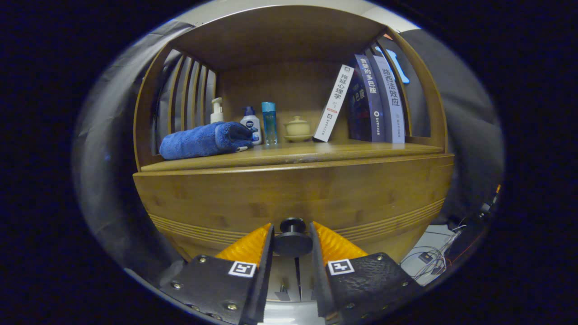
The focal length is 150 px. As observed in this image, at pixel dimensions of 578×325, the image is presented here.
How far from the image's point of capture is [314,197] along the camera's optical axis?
0.518 ft

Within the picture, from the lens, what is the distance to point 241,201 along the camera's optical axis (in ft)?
0.53

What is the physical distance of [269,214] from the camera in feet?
0.54

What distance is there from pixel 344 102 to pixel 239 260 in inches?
21.37

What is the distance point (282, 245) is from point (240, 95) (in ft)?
1.77

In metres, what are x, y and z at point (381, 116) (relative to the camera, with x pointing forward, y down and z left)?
(0.266, -0.132, -0.197)

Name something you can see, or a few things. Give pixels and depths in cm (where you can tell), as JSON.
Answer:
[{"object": "pump bottle", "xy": [216, 110], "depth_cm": 37.7}, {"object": "blue cap", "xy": [249, 111], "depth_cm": 40.7}, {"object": "wooden countertop", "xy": [343, 151], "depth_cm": 16.7}, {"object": "clear blue bottle", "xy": [269, 122]}, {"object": "rolled blue towel", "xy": [203, 141], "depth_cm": 20.3}, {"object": "lidded ceramic cup", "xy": [297, 128], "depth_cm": 38.5}]

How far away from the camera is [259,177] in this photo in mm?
154

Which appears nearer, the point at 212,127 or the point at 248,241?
the point at 248,241

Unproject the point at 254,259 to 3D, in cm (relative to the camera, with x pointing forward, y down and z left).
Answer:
(8.1, 7.1, 2.6)

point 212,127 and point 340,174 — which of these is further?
point 212,127

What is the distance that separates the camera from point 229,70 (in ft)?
1.36

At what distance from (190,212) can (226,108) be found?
17.62 inches

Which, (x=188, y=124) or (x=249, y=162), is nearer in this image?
(x=249, y=162)

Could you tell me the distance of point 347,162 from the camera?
6.13 inches

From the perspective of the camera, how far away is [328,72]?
0.43m

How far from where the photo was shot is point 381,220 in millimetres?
165

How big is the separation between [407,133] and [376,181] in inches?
8.17
